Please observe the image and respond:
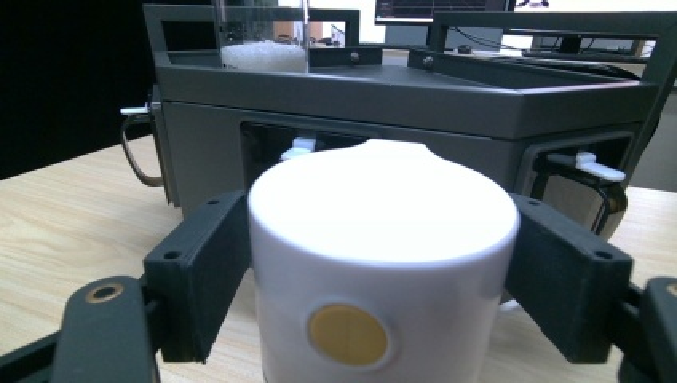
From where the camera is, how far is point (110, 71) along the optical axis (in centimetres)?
138.2

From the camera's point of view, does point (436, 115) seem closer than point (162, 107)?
Yes

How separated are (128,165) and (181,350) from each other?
20.84 inches

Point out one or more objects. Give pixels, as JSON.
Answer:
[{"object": "white bottle", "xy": [384, 264]}]

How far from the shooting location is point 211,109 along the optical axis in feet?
0.803

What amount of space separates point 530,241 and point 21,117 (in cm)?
151.0

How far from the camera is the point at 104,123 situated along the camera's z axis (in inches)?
54.40

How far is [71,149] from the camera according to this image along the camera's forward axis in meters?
1.271

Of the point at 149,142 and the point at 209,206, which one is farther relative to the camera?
the point at 149,142

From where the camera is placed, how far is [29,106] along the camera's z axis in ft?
3.716

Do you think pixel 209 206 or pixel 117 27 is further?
pixel 117 27

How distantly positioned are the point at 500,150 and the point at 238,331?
0.203m

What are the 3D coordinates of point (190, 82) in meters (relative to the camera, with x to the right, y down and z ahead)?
(-0.103, -0.077, 0.243)

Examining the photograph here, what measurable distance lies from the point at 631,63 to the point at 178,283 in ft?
5.866

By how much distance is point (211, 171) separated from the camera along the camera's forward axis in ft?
0.878

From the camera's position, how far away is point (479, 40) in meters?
1.712

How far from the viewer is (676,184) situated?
133.6cm

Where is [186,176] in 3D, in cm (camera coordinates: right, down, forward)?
(-12.3, -1.2, 28.1)
